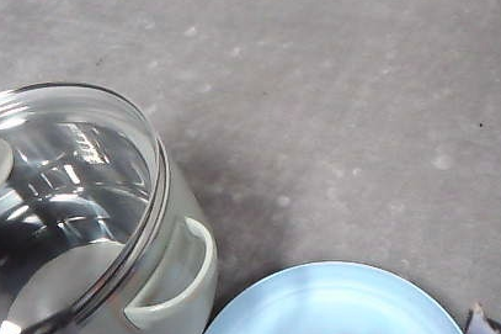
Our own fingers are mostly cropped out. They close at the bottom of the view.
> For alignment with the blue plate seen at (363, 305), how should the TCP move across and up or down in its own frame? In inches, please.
2.7 inches right, 5.5 inches down
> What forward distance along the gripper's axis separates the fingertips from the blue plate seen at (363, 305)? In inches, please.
9.8 inches
